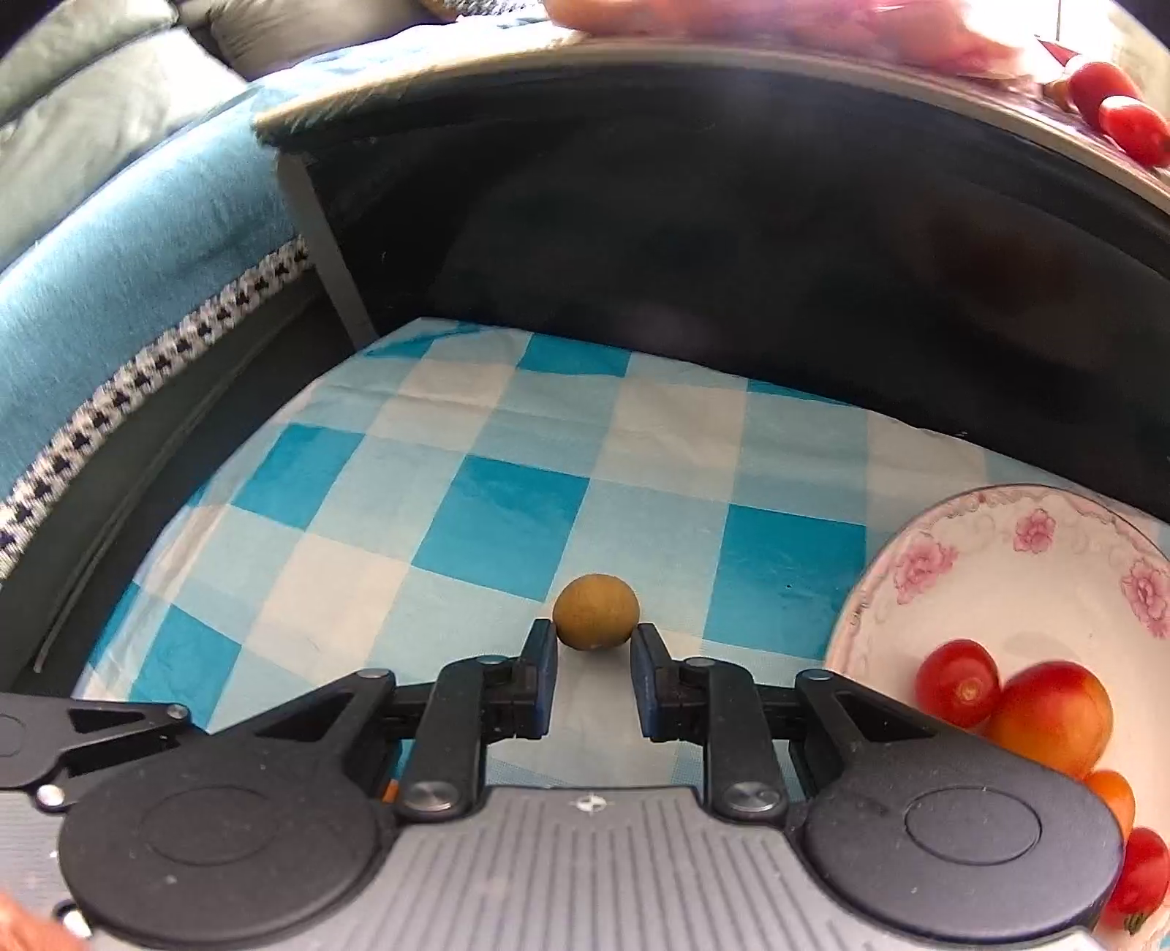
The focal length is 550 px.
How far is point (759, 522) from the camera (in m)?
0.197
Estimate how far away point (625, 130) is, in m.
0.159
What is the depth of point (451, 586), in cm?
19.5
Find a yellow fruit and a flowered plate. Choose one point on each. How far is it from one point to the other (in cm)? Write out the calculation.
Yellow fruit: pixel (594, 612), depth ~ 14.6 cm
Flowered plate: pixel (1033, 573), depth ~ 15.1 cm
Difference across the image ~ 16.2 cm
Depth difference = 15.1 - 14.6 = 0.5 cm
Total distance = sqrt(difference across the image**2 + depth difference**2) = sqrt(16.2**2 + 0.5**2) = 16.2 cm
